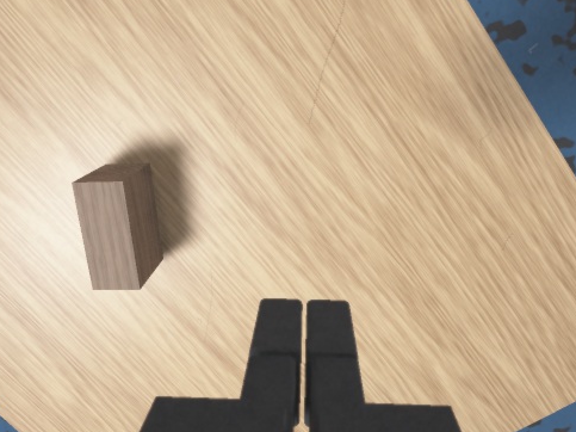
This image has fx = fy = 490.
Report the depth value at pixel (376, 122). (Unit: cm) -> about 20.9 cm
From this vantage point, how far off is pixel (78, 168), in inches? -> about 8.9 in
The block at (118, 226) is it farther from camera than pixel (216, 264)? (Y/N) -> N
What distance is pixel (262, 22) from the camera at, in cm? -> about 20.0 cm
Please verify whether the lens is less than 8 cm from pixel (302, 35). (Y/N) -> N
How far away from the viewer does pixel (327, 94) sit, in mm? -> about 207 mm
